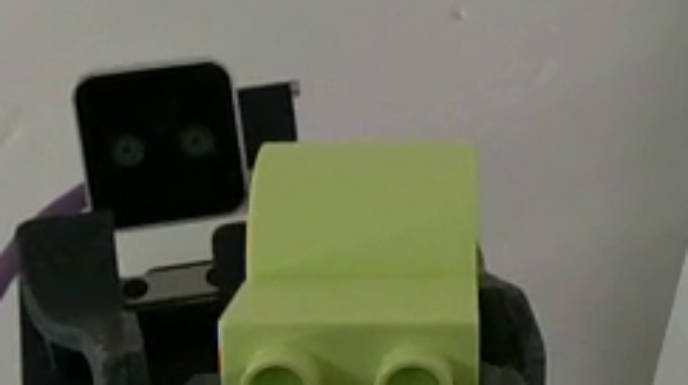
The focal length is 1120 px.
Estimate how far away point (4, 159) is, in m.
0.73
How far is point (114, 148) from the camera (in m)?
0.30
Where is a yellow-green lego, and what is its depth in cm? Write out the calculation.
Location: (346, 335)
Opposite edges: (222, 377), (477, 377)
Size in the image = 477 - 222 = 255 px
Actual size ~ 3.1 cm
Distance = focal length * actual size / size in the image = 1120 * 3.1 / 255 = 13.6 cm
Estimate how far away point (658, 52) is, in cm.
74.8
